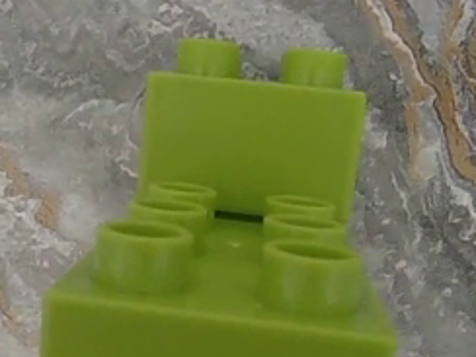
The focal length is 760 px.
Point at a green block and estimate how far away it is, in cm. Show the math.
Pixel: (225, 131)
Edge pixels: (145, 120), (361, 139)
Apparent size = sqrt((361 - 145)**2 + (139 - 120)**2) = 217 px
Actual size ~ 3.1 cm
Distance from the camera = focal length * actual size / apparent size = 760 * 3.1 / 217 = 10.9 cm
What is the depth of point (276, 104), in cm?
10.8
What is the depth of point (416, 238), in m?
0.139
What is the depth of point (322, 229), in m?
0.085
